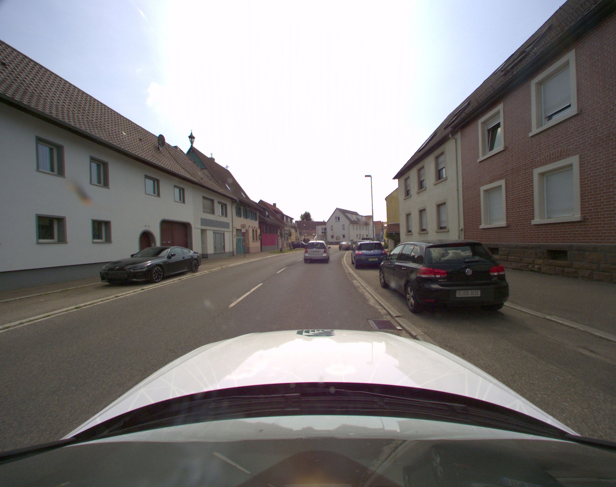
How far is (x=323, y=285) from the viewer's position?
797 cm

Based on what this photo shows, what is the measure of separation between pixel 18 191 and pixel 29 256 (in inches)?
85.5

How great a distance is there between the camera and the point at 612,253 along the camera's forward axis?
5792 millimetres

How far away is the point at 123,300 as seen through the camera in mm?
6457

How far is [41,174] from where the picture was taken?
841 cm

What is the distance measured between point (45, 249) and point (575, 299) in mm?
15645

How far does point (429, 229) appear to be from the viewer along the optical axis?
50.3 ft

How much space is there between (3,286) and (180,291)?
5586 millimetres

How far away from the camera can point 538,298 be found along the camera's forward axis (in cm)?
500

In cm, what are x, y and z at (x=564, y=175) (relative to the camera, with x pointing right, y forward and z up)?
(773, 708, 202)

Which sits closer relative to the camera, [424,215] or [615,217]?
[615,217]

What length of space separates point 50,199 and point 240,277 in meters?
7.52

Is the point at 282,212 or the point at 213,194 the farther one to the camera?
the point at 282,212

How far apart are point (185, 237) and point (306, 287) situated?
522 inches

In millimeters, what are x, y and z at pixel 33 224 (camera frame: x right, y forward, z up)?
(-9811, 8123, 599)

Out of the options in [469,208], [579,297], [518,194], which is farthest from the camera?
[469,208]

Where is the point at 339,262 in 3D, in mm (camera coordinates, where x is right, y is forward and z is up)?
(1910, 16527, -1422)

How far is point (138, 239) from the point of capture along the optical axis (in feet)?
41.6

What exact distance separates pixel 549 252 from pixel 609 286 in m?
2.15

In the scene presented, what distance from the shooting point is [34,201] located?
817cm

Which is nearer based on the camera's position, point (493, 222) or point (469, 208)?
point (493, 222)

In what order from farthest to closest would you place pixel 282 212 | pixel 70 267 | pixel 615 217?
pixel 282 212 → pixel 70 267 → pixel 615 217

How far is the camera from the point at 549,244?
7.35 meters
